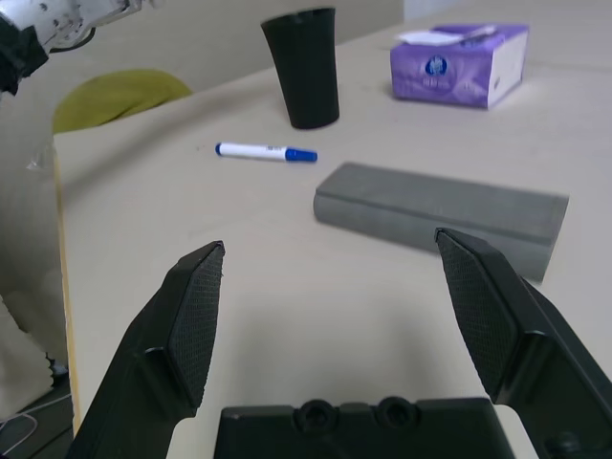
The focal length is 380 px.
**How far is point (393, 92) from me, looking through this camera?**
Around 49.9 cm.

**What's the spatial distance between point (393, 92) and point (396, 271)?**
My estimate is 33.7 cm.

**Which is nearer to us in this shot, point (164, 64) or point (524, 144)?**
Point (524, 144) is nearer.

